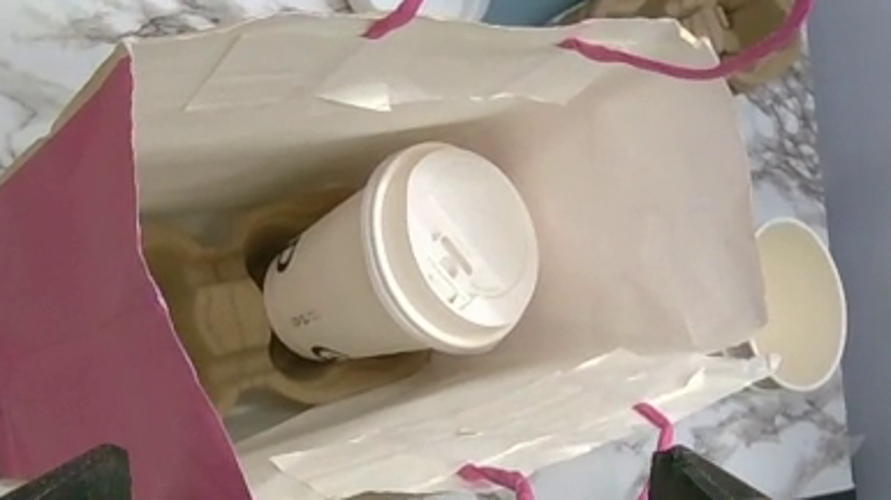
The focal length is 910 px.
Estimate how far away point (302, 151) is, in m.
0.342
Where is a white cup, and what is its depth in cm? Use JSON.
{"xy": [420, 262], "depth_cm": 35.1}
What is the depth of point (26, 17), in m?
0.437
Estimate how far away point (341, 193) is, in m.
0.462
